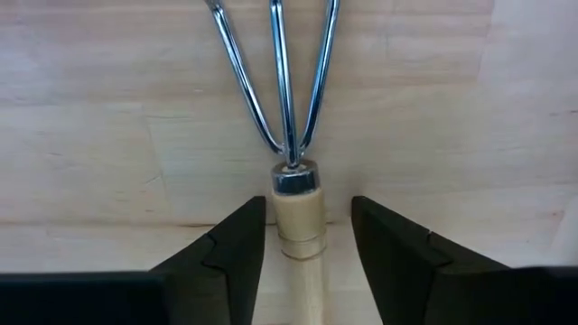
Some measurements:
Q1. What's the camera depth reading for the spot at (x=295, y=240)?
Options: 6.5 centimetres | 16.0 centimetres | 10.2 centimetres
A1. 10.2 centimetres

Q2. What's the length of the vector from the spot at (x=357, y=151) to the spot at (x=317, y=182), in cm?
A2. 1.6 centimetres

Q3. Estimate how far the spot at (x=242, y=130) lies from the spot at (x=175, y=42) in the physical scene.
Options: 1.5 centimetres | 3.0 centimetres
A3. 3.0 centimetres

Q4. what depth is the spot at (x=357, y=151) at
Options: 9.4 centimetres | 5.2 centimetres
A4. 9.4 centimetres

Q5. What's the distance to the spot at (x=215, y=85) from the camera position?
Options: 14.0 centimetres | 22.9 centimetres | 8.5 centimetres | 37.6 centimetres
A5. 8.5 centimetres

